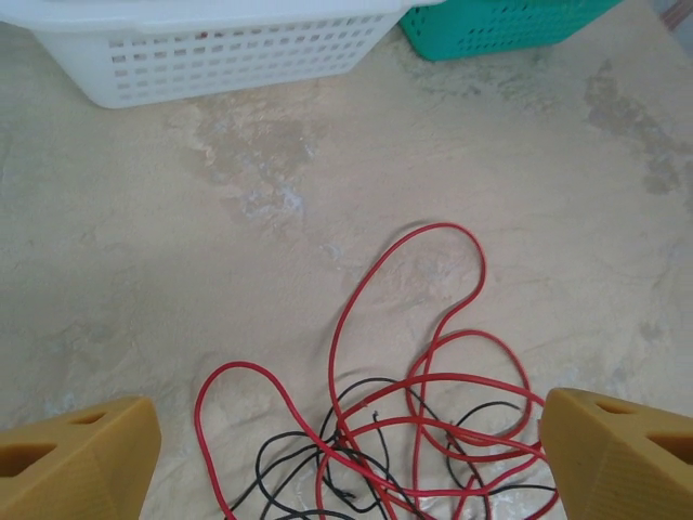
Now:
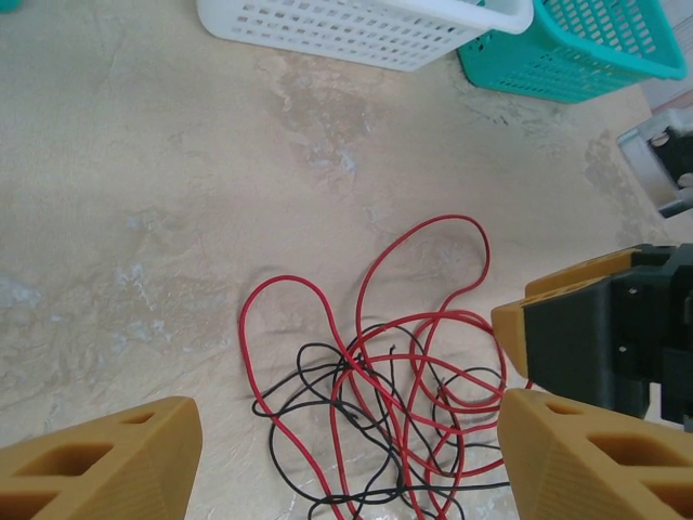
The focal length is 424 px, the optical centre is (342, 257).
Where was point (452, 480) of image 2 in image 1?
out of view
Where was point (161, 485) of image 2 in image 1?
on the gripper
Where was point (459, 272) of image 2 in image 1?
[451, 286]
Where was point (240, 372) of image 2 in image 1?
[207, 481]
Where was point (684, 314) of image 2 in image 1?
moved
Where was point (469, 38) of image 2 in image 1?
[394, 20]
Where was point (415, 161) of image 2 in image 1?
[373, 173]
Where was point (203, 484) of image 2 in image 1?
out of view
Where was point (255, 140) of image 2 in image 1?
[178, 210]
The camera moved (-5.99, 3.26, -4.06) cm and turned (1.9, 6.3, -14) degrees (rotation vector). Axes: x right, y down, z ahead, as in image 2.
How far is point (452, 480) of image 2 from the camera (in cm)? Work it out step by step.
Match in image 1: out of view, so can't triangulate
Estimated depth ≈ 28.5 cm
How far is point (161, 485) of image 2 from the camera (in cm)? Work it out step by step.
Match in image 1: it moves with the camera, so can't triangulate
Estimated depth ≈ 7.8 cm
